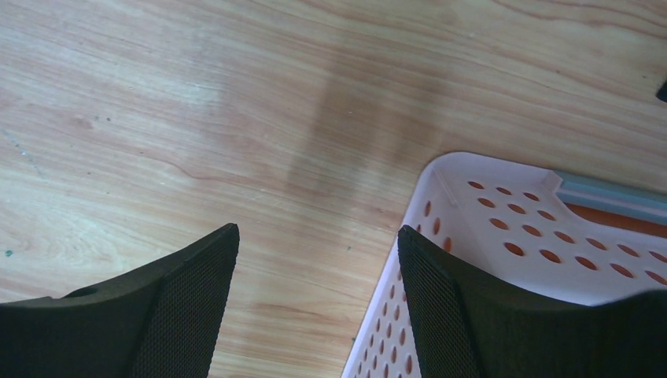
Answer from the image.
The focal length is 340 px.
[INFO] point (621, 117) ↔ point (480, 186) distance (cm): 7.6
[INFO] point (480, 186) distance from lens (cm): 16.6
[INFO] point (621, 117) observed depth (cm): 16.3
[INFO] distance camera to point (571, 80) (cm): 15.6
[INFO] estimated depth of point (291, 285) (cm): 22.1
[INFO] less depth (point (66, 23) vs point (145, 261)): point (66, 23)
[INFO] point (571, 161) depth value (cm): 17.4
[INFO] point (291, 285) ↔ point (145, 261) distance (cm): 9.4
